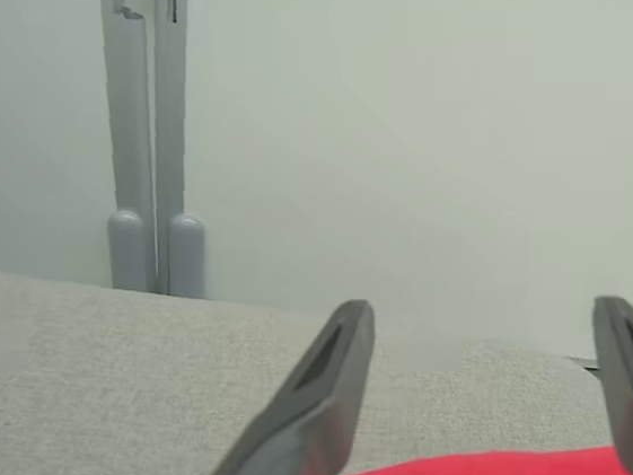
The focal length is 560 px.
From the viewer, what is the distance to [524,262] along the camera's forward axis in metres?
0.65

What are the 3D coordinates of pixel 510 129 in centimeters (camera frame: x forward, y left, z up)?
(55.9, -20.0, 11.5)

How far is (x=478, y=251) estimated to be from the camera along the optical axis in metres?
0.64

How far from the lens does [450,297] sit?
68.5 centimetres

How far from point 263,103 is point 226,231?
0.525 ft

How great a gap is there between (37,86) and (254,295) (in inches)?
11.82

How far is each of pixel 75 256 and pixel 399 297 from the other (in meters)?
0.37

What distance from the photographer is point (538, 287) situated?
666 millimetres

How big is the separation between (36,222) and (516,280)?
0.54 metres

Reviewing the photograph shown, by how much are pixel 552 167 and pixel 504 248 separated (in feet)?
0.38

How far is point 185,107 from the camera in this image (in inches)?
23.00

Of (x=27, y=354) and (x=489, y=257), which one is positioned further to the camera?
(x=489, y=257)

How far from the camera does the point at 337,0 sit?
0.51 m

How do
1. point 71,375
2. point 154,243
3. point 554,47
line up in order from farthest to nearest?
point 154,243, point 554,47, point 71,375

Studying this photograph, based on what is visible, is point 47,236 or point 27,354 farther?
point 47,236

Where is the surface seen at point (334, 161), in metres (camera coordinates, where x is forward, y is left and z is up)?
(0.602, -0.020, 0.079)

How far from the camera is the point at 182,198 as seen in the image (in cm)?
64.0

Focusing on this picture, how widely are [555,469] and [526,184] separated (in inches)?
16.62

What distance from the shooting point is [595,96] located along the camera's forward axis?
1.732 ft

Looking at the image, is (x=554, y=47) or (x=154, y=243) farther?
(x=154, y=243)

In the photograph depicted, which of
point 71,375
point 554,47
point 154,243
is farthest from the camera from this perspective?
point 154,243

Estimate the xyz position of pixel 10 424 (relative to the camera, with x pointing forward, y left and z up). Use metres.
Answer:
(0.301, 0.144, -0.091)

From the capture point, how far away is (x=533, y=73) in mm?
523
